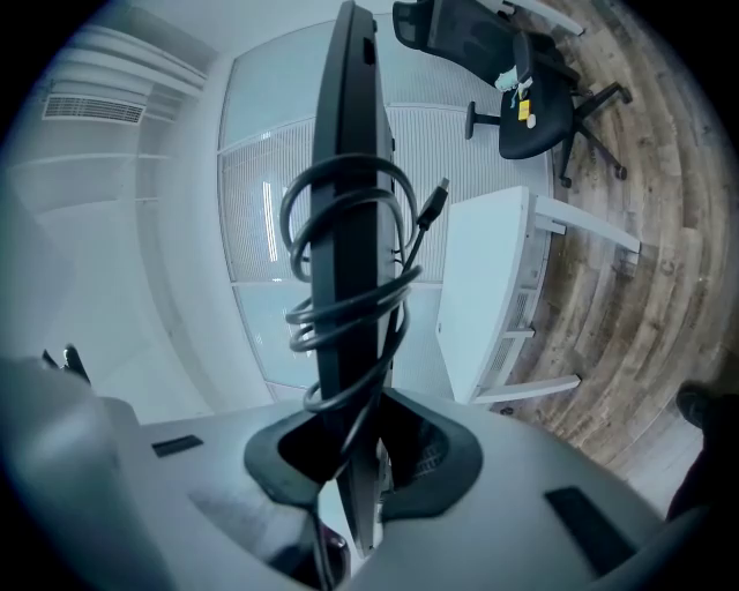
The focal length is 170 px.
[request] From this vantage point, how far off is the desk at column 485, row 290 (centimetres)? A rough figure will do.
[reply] About 49 centimetres.
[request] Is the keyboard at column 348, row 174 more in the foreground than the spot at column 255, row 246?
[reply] Yes.
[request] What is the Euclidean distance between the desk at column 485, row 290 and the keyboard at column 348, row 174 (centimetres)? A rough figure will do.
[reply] About 57 centimetres.
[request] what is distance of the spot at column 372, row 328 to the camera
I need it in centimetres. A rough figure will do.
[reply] About 7 centimetres.
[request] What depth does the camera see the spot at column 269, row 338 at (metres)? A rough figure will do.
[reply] About 1.33 metres.
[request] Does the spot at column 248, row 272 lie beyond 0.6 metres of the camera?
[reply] Yes.
